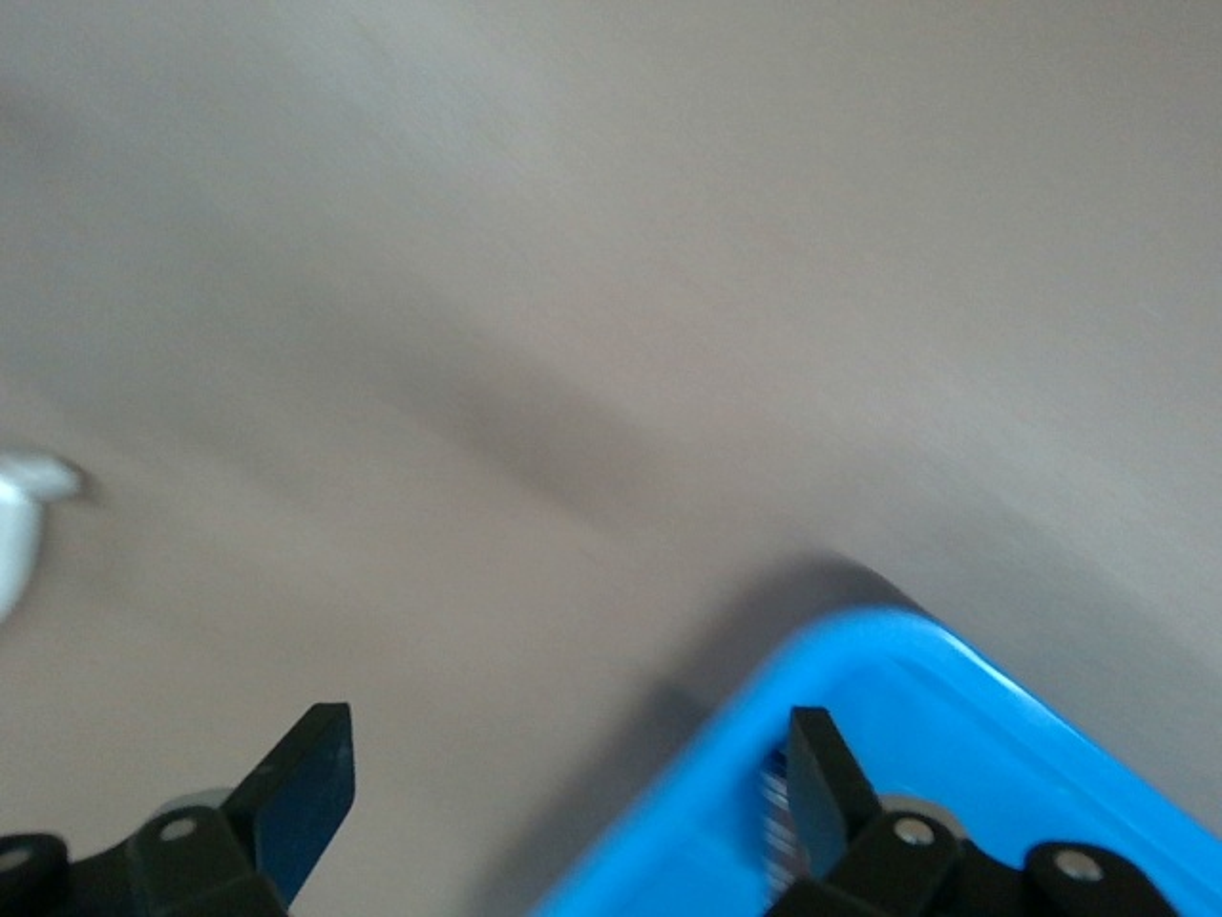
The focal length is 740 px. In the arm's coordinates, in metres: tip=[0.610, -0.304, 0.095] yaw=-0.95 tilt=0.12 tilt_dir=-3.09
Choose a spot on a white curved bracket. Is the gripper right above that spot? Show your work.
White curved bracket: at (35, 478)
Going straight down, the gripper lands at: (605, 590)
Gap right in the picture: about -0.197 m
Gap up in the picture: about 0.045 m
Picture right, in the arm's axes = (cos(yaw), sin(yaw)) = (cos(-0.95), sin(-0.95)) = (0.582, -0.813)
Picture up, in the arm's axes = (-sin(yaw), cos(yaw)) = (0.813, 0.582)
Move = gap right * picture right + gap up * picture up = -0.197 * (0.582, -0.813) + 0.045 * (0.813, 0.582) = (-0.078, 0.186) m
New position = tip + move = (0.610, -0.304) + (-0.078, 0.186) = (0.532, -0.118) m
Distance to move = sqrt((-0.078)^2 + 0.186^2) = 0.202 m
Lined up (within 0.02 m)? 0.202 >= 0.02, so no
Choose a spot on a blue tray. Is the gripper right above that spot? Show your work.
Blue tray: at (936, 725)
Going straight down, the gripper lands at: (605, 590)
Gap right in the picture: about 0.117 m
Gap up in the picture: about -0.050 m
Picture right, in the arm's axes = (cos(yaw), sin(yaw)) = (cos(-0.95), sin(-0.95)) = (0.582, -0.813)
Picture up, in the arm's axes = (-sin(yaw), cos(yaw)) = (0.813, 0.582)
Move = gap right * picture right + gap up * picture up = 0.117 * (0.582, -0.813) + (-0.050) * (0.813, 0.582) = (0.027, -0.124) m
New position = tip + move = (0.610, -0.304) + (0.027, -0.124) = (0.637, -0.428) m
Distance to move = sqrt(0.027^2 + (-0.124)^2) = 0.127 m
Lined up (within 0.02 m)? 0.127 >= 0.02, so no
